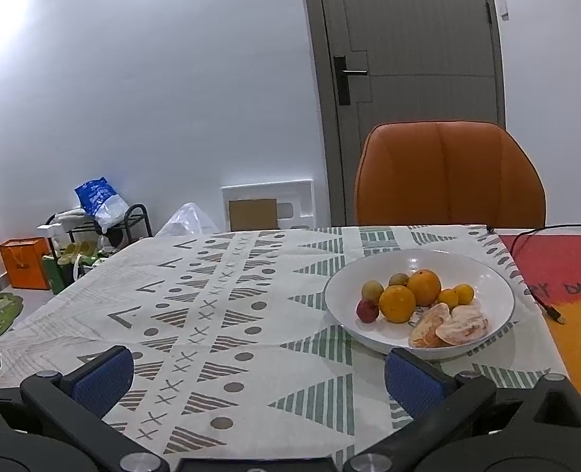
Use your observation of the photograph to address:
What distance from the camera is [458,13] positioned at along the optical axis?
4.898ft

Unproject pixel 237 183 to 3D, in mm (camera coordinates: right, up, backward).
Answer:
(-263, 263, -1958)

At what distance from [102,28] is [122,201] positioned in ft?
3.26

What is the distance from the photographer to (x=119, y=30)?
68.48 inches

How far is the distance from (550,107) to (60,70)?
7.938 feet

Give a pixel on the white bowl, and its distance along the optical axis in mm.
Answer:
(494, 277), 407 mm

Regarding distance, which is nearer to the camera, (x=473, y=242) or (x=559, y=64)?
(x=473, y=242)

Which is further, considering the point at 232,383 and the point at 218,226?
the point at 218,226

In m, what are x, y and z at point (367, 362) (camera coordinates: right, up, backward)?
(0.074, -0.119, -0.357)

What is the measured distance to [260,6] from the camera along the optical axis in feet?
5.34

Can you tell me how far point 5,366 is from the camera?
0.37m

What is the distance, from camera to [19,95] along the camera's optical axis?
6.362 ft

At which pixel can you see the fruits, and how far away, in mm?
[404, 300], 393 mm

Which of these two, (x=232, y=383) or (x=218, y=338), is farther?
(x=218, y=338)

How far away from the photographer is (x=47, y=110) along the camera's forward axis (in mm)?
1958

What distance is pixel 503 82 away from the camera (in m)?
1.56

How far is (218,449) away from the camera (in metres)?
0.27

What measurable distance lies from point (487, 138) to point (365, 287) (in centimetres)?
65.1

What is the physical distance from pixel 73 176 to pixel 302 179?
1.36m
